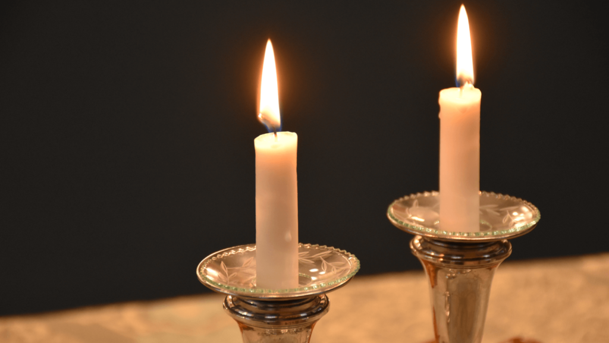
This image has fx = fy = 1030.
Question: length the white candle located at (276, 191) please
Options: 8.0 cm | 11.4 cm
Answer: 11.4 cm

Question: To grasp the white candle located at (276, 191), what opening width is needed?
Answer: 1.8 cm

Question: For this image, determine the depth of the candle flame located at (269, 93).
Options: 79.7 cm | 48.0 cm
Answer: 48.0 cm

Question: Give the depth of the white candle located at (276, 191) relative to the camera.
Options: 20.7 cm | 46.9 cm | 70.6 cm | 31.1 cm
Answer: 46.9 cm

